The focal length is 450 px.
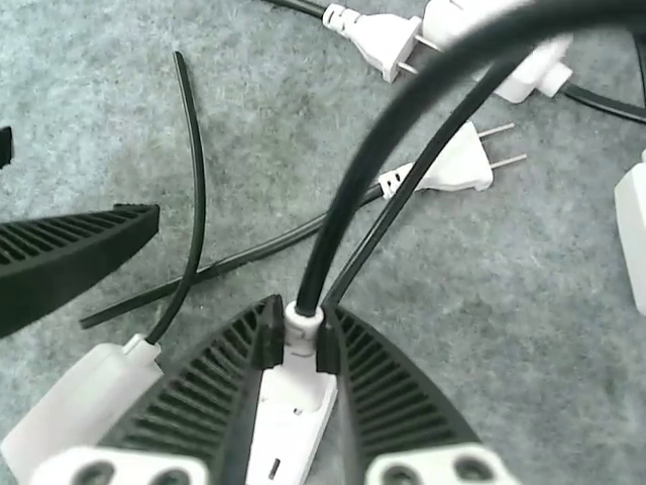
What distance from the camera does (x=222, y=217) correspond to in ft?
0.612

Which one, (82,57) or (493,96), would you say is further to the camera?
(82,57)

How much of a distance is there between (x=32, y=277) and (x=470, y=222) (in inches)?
5.47

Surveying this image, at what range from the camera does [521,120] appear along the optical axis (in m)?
0.176

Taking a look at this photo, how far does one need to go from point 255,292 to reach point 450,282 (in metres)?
0.075

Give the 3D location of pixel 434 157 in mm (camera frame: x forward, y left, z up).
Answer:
(165, -37, 31)

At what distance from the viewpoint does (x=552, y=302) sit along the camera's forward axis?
0.161 meters

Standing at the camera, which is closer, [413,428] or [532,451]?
[413,428]

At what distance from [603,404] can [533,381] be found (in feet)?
0.075

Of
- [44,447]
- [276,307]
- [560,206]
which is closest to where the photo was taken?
[276,307]

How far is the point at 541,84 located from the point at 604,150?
3.4 centimetres

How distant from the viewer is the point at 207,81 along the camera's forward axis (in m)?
0.200

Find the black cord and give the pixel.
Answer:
(404,112)

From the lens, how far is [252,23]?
7.96 inches

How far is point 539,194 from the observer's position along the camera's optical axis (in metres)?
0.169

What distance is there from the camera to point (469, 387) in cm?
16.0

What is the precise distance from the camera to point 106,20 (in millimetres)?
215

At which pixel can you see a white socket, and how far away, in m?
(294,399), 0.132 m

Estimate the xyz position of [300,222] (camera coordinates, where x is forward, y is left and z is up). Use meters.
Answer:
(0.181, 0.013, 0.008)
